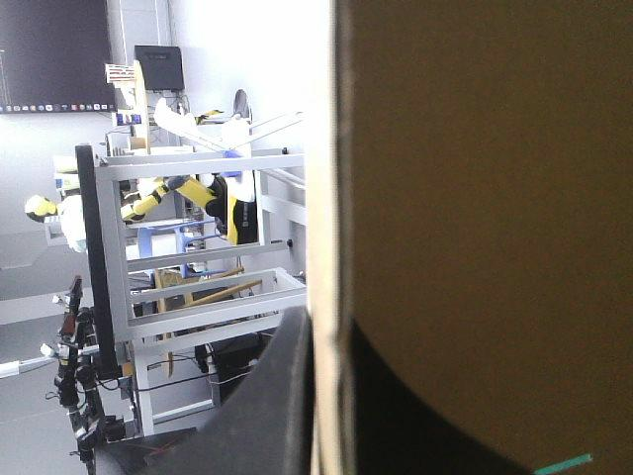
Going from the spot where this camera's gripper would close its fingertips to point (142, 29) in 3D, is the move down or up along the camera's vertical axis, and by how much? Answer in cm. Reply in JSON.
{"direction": "up", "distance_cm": 164.8}

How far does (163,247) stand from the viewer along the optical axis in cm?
371.2

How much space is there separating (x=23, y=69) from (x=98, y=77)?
54.9cm

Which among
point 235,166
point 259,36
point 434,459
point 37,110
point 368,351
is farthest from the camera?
point 37,110

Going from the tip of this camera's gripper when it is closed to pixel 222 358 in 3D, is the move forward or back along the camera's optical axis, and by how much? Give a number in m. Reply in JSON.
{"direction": "forward", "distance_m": 2.257}

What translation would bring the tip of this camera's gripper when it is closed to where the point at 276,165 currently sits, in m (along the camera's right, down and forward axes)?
(-0.139, -0.213, 1.745)

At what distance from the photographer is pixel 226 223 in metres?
3.319

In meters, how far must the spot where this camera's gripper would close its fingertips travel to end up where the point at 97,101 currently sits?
4.595

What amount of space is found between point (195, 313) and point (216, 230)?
83.58 inches

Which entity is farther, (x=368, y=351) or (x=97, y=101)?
(x=97, y=101)

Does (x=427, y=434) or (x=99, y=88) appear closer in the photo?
(x=427, y=434)

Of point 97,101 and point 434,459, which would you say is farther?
point 97,101

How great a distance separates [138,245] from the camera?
359.1 cm

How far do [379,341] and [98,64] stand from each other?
465.1 centimetres

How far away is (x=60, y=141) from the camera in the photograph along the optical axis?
4147 mm

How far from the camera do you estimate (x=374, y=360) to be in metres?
0.089

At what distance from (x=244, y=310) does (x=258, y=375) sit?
1.614 m

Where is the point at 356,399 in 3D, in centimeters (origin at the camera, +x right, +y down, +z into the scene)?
(0.7, 2.9, 7.7)

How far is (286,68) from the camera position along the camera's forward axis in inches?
101.44

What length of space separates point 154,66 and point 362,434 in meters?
4.792

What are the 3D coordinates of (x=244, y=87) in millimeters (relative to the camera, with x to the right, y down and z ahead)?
(-435, -809, 3154)

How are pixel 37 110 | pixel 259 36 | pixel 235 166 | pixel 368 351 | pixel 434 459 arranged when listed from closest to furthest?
pixel 434 459 < pixel 368 351 < pixel 235 166 < pixel 259 36 < pixel 37 110

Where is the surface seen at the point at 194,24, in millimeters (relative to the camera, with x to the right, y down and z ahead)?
(-956, -1532, 3990)

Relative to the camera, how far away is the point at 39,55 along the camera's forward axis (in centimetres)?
398.3

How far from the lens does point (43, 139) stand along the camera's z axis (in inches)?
161.10

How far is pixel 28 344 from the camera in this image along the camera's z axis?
12.754 ft

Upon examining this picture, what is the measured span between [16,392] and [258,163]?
109.94 inches
